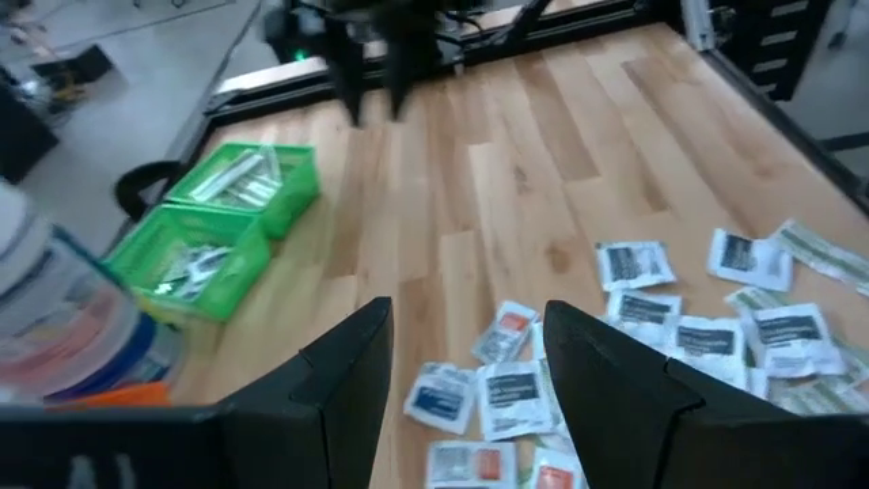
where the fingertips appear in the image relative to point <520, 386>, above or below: Above
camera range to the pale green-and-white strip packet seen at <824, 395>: 27.9 cm
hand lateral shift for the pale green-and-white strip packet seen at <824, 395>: Right 23.8 cm
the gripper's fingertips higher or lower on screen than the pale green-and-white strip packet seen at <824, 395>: Higher
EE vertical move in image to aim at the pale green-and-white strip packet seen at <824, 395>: Down
